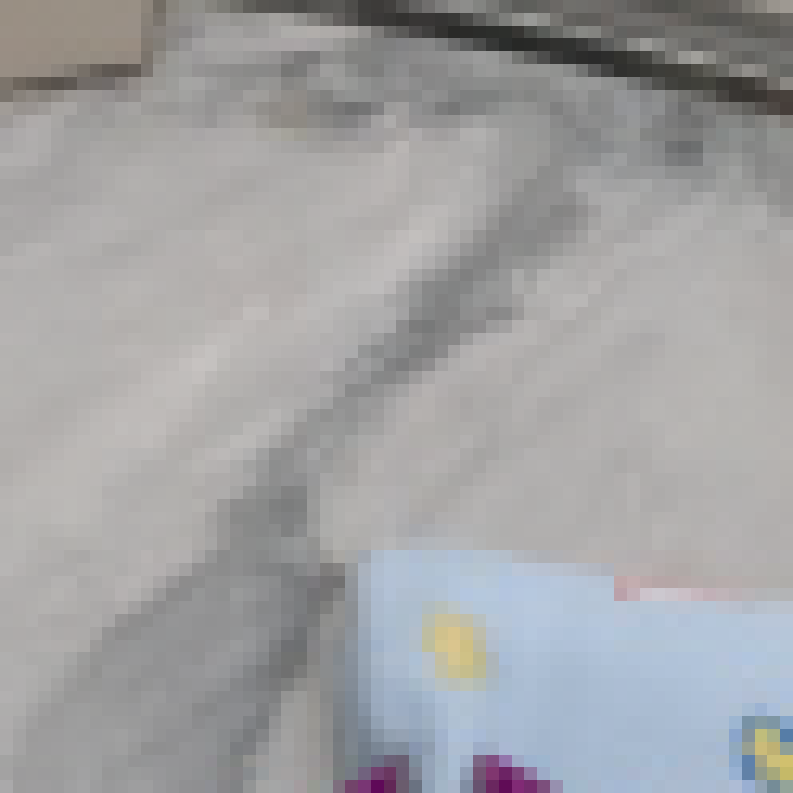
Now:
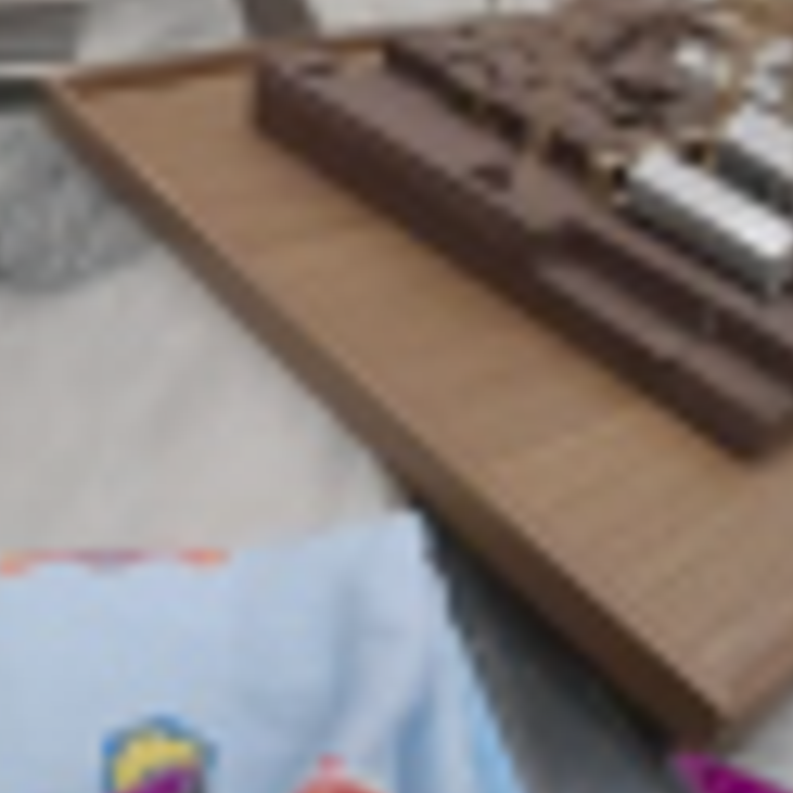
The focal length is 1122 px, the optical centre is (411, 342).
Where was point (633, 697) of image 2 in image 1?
out of view
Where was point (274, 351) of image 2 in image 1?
out of view
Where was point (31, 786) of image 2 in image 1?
out of view
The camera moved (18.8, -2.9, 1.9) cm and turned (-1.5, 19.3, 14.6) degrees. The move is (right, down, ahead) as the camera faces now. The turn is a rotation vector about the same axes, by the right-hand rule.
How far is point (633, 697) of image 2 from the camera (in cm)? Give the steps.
In image 1: out of view, so can't triangulate
Depth by eye ≈ 27.2 cm
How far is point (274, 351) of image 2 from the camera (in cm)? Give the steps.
In image 1: out of view, so can't triangulate
Depth by eye ≈ 38.1 cm
